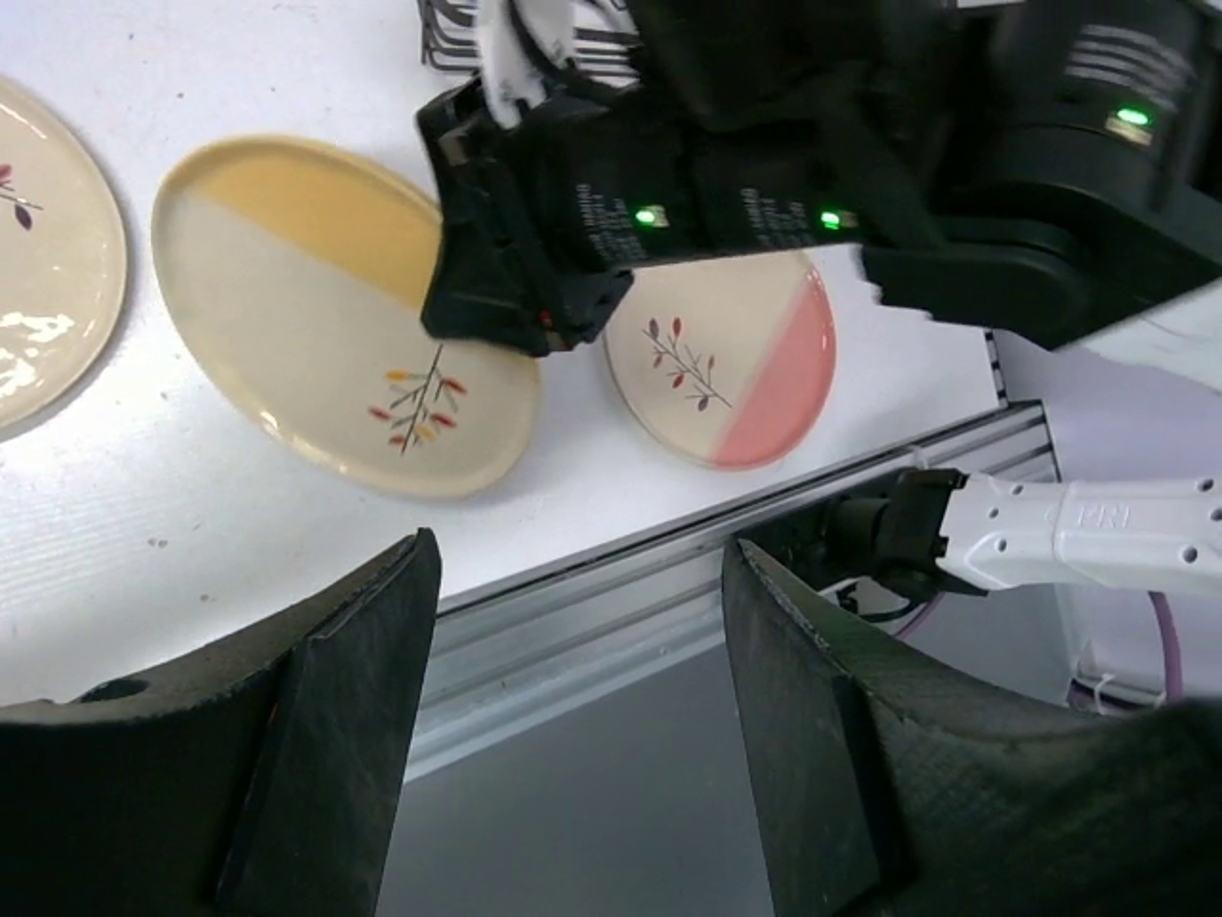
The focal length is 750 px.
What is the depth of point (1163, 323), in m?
0.203
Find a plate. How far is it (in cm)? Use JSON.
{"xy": [294, 249], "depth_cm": 34.3}
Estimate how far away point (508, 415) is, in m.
0.379
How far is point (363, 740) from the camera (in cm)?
10.6
